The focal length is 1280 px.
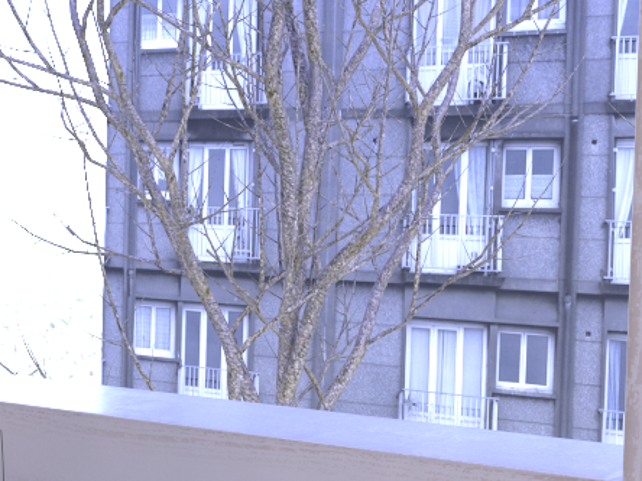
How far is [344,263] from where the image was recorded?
320 cm

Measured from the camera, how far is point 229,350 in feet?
10.3

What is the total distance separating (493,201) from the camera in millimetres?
4759

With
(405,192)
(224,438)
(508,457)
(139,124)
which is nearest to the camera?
(508,457)

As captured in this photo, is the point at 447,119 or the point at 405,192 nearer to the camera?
the point at 405,192

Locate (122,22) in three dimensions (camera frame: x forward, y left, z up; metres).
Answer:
(5.75, 0.87, 0.96)

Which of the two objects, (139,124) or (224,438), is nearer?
(224,438)

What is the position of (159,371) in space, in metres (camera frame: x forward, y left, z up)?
(5.63, 0.70, -0.57)

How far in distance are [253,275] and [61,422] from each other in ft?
13.0

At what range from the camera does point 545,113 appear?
4643 mm

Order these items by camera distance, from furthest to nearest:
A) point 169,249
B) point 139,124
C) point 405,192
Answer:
point 169,249, point 405,192, point 139,124

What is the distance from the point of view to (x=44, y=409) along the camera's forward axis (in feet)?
4.68

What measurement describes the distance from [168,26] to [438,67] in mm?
1345

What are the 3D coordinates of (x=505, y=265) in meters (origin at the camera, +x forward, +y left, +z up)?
(4.73, -0.69, -0.09)

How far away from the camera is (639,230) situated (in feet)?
3.46

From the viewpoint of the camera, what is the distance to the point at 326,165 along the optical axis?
5167 mm

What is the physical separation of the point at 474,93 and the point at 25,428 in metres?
3.57

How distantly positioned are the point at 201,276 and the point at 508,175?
1927 mm

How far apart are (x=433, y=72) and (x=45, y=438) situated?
365cm

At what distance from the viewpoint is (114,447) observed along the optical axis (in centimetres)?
137

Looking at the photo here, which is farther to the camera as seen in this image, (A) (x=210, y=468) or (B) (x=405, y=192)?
(B) (x=405, y=192)

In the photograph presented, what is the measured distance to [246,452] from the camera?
1276 mm

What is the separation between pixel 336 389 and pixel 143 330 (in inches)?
93.6
